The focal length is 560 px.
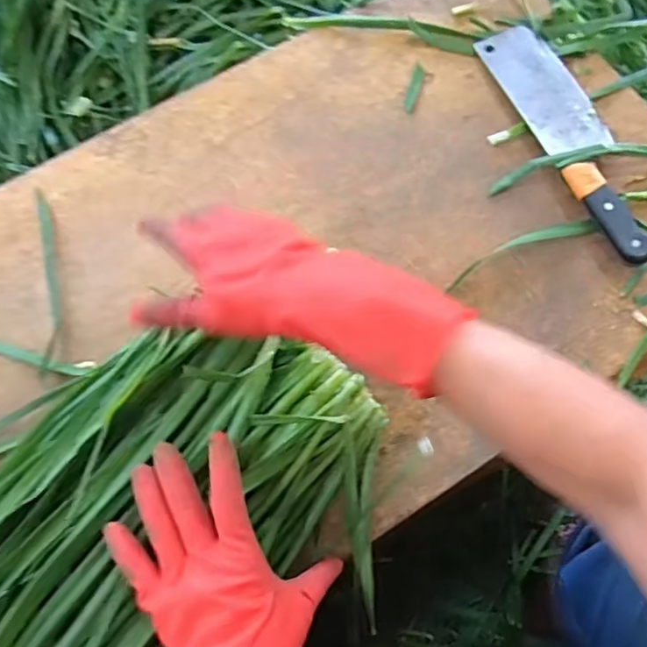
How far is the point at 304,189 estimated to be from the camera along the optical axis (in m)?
0.540

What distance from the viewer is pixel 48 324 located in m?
0.543

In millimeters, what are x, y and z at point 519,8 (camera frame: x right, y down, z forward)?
(201, -316, 553)

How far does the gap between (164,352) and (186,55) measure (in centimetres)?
57.7

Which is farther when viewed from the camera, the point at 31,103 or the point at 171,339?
the point at 31,103

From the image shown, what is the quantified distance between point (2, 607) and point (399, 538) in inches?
16.82

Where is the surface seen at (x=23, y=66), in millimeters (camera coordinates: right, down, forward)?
(-412, -368, 964)

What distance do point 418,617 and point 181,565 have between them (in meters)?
0.433

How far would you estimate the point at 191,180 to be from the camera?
1.855ft

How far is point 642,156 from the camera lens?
0.475 meters

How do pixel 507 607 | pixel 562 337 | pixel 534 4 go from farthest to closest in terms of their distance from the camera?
pixel 507 607
pixel 534 4
pixel 562 337

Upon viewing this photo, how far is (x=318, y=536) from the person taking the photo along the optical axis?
0.420 metres

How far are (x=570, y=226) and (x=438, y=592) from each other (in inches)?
18.73

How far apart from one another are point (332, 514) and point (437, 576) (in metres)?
0.333

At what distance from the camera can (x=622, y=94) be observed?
19.36 inches

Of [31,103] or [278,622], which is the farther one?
[31,103]

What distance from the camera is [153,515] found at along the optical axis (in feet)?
1.216

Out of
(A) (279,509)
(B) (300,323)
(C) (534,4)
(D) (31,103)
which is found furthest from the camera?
(D) (31,103)

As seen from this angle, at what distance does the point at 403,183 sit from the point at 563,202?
14.6 centimetres

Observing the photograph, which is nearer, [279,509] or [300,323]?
[300,323]

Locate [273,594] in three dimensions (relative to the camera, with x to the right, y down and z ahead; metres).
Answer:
(-0.026, 0.165, 0.346)

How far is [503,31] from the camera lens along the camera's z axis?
0.550 m

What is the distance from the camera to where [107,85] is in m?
0.915
